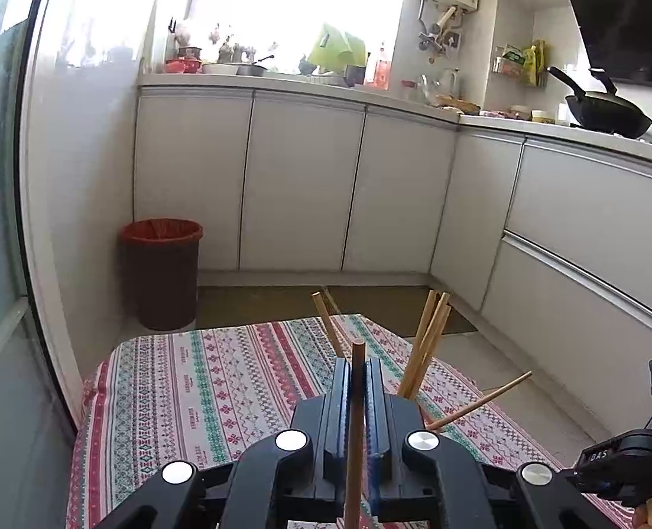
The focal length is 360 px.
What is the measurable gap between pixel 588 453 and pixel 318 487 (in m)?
0.226

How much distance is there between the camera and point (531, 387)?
96.3 centimetres

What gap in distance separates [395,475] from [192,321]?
46.02 inches

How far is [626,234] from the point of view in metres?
0.659

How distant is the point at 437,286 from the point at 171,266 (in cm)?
109.0

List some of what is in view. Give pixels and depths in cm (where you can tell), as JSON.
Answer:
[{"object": "wooden chopstick", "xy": [352, 521]}, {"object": "patterned tablecloth", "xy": [219, 397], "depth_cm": 48.3}, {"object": "red bin", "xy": [161, 279], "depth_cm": 99.5}]

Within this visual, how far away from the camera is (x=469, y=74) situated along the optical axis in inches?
64.32

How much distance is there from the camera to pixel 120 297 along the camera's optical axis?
1.015 m

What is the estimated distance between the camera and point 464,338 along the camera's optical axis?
4.043 ft

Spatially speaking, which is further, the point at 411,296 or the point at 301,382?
the point at 411,296

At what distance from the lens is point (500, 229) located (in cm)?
112.9

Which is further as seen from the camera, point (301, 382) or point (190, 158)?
point (190, 158)

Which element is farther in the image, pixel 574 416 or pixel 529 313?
pixel 529 313

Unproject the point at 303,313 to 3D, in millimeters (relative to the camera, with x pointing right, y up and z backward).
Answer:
(-80, -173, -1277)

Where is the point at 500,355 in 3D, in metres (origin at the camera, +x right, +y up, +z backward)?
(0.605, -0.314, -1.138)

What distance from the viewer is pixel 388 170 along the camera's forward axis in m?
1.341

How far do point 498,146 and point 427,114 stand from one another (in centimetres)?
30.7

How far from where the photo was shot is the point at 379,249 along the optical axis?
57.89 inches
